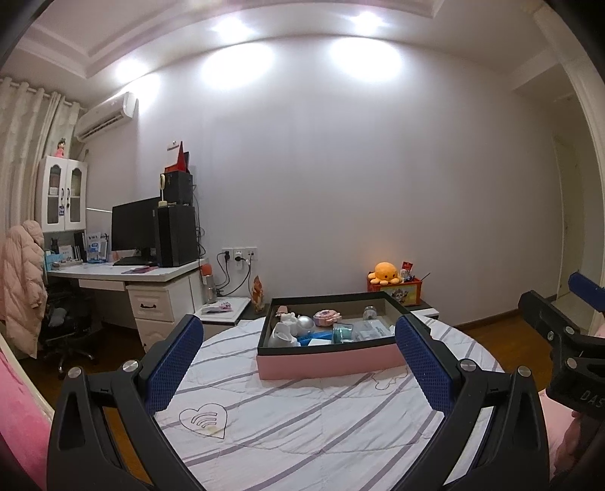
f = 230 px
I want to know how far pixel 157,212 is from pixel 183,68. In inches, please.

~55.5 in

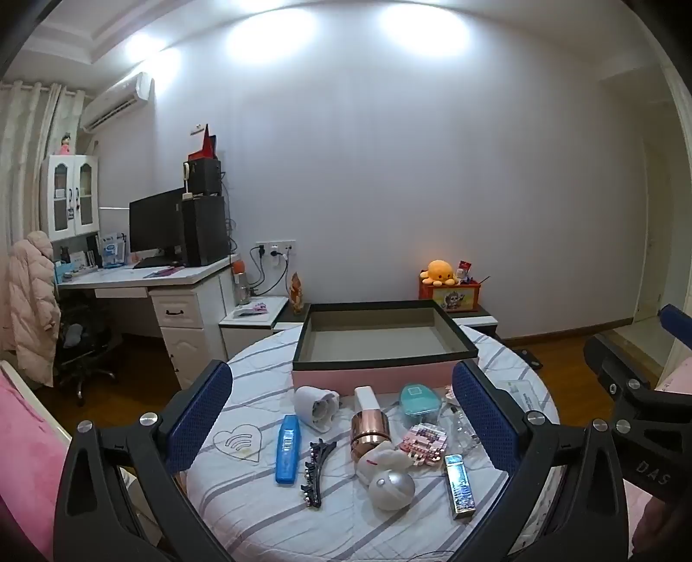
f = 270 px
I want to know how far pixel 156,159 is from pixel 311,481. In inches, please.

~82.7 in

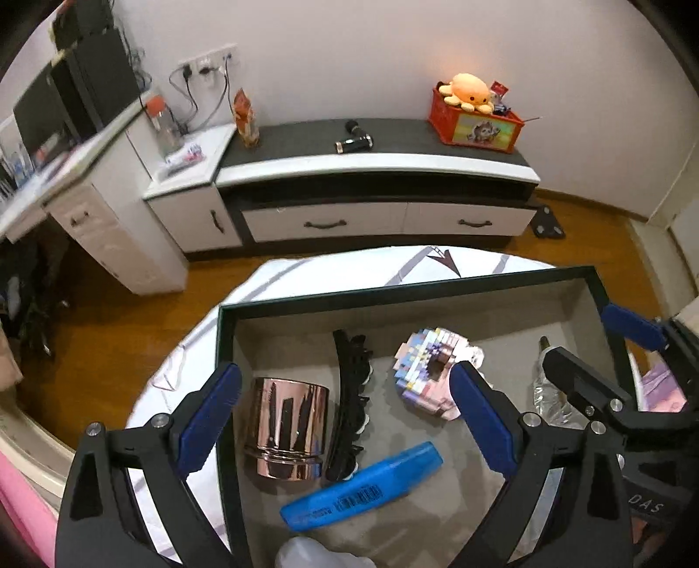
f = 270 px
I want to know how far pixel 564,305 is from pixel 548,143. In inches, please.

~55.7 in

